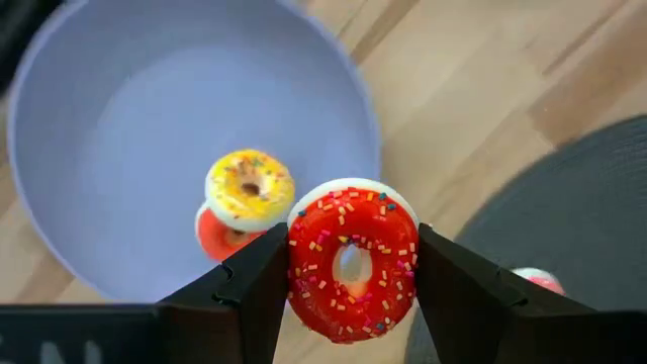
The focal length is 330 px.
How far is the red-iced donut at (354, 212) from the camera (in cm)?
9.5
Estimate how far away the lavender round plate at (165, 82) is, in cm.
18.0
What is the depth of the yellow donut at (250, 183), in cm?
18.3
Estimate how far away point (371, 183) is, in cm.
9.2
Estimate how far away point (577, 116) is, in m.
0.210
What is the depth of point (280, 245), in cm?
8.7
